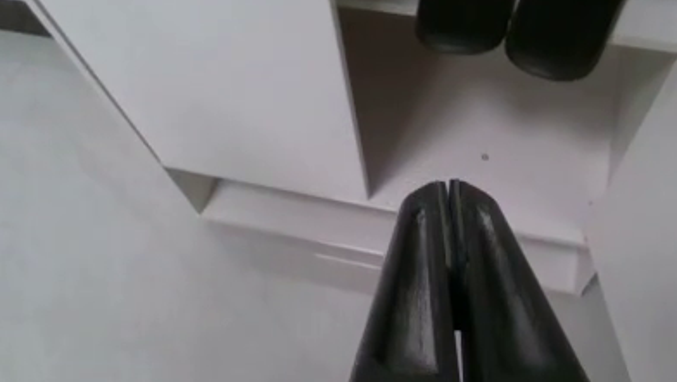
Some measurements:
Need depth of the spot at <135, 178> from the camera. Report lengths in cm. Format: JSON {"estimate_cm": 92.9}
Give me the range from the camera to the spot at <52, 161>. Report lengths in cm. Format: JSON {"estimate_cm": 97.8}
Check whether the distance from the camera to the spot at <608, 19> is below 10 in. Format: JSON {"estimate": false}
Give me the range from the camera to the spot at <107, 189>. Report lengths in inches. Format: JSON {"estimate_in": 36.6}
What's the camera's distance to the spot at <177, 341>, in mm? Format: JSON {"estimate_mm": 763}
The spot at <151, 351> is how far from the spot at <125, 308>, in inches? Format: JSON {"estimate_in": 3.2}
